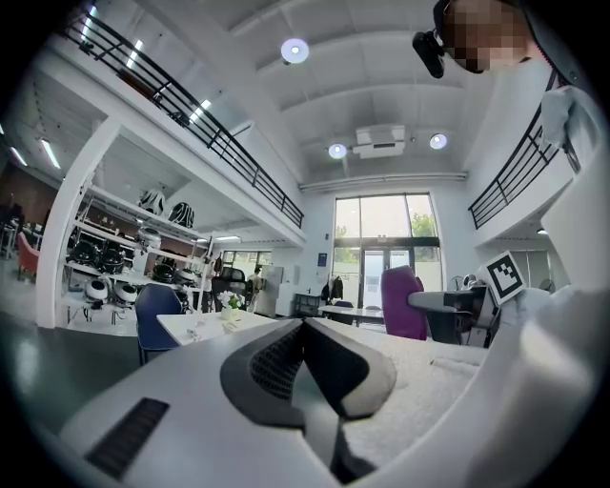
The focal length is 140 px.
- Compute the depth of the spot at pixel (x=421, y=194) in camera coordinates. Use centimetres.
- 431.3 centimetres
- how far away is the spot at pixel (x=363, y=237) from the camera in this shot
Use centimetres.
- 466.0 centimetres
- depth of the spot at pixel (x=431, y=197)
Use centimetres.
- 397.4 centimetres
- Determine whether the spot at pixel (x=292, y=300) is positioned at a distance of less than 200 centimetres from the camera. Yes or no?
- no
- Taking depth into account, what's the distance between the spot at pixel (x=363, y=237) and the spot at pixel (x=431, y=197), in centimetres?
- 293.6 centimetres
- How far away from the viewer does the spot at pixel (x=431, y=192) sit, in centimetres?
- 399.8 centimetres
